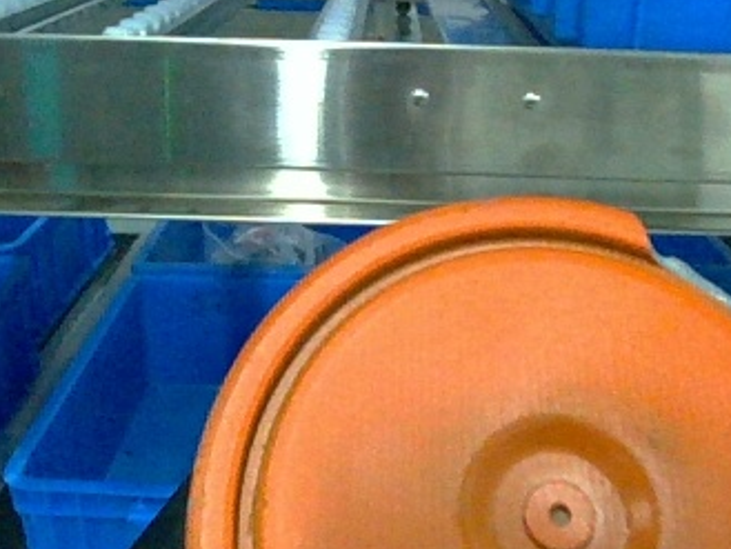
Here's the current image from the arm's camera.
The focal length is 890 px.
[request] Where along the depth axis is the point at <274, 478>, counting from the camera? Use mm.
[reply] About 67 millimetres.
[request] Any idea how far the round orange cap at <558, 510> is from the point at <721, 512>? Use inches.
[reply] Looks like 0.5 inches.
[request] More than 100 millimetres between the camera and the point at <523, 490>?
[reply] No
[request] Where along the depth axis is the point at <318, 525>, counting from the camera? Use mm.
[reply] Maybe 67 millimetres.
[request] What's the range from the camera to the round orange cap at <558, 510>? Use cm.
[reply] Depth: 6.7 centimetres.
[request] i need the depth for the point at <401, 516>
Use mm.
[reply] 67 millimetres, roughly.
